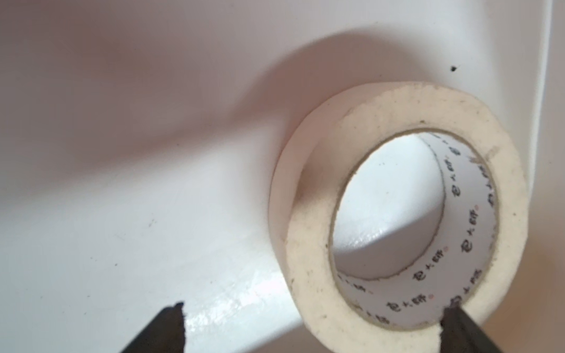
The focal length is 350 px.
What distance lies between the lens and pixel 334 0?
14.8 cm

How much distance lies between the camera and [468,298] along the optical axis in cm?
15.8

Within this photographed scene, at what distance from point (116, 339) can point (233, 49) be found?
12.5 cm

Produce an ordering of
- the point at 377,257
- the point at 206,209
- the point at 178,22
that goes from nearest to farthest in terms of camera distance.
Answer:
the point at 178,22 → the point at 206,209 → the point at 377,257

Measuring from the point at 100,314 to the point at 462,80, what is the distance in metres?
0.19

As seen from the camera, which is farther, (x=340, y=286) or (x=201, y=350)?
(x=201, y=350)

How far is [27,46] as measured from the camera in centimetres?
13.2

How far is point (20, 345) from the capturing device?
15.7 centimetres

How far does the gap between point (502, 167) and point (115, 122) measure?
0.16 metres

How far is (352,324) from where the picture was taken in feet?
0.48

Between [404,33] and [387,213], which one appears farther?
[387,213]

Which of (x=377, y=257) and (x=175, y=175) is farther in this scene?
(x=377, y=257)

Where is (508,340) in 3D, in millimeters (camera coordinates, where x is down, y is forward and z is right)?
(72, 173, 108)

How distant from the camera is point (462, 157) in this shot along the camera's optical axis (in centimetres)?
15.4

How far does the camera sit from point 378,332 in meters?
0.15

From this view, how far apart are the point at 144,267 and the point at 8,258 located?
0.05 m

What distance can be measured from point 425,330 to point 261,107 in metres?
0.11

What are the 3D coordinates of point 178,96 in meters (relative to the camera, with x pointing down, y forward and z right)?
(-0.032, 0.147, -0.043)

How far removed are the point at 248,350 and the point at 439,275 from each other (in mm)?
97

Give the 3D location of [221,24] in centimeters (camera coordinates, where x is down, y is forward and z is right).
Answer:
(-6.0, 14.2, -2.5)

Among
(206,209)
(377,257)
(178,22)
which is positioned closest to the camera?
(178,22)

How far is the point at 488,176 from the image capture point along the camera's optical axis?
0.15 m

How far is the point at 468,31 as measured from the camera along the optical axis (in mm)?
163
